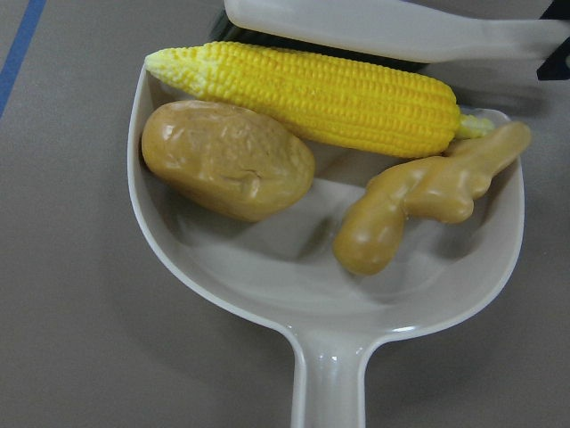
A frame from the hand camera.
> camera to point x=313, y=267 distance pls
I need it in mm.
approx. 245 mm
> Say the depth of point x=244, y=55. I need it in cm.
approx. 22.3 cm
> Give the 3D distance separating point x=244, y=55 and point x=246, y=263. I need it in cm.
approx. 11.5 cm
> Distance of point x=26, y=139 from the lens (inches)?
approx. 9.9 in
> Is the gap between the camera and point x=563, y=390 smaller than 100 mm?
no
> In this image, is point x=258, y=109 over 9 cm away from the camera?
yes
